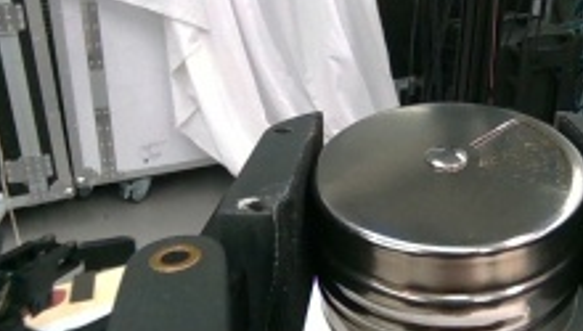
The surface at (62, 157) — depth? Roughly is fine.
About 1.9 m.
Tell me the distance from the viewpoint to the surface at (539, 43). Roughly is fine.
About 1.9 m.
Please estimate how far the surface at (372, 107) lies from the surface at (539, 43). Roughly is fine.
About 0.6 m.
does the surface at (6, 67) exceed 0.7 m in distance from the camera
Write 1 for yes and 0 for no.
1
Give an estimate of the distance between the surface at (6, 67) and the surface at (173, 112). Roughly is fine.
About 0.5 m.
